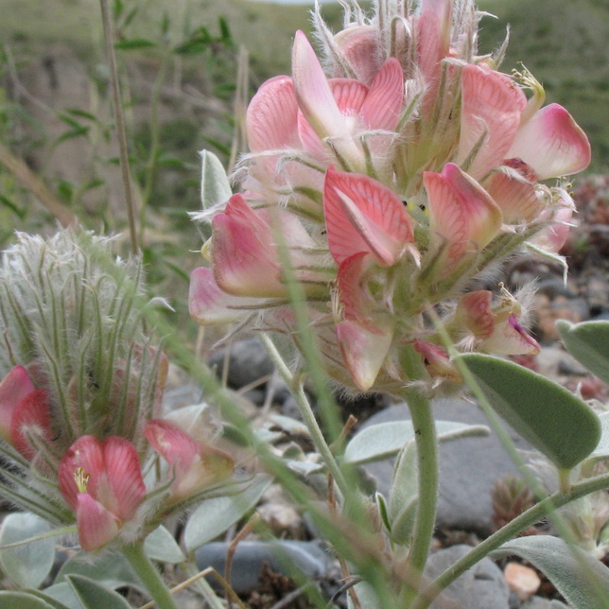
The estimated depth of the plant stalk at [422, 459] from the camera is 119 millimetres.
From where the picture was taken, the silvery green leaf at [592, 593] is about 109 millimetres away.
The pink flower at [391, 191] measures 43 millimetres across.
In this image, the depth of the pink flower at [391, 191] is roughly 110 millimetres.
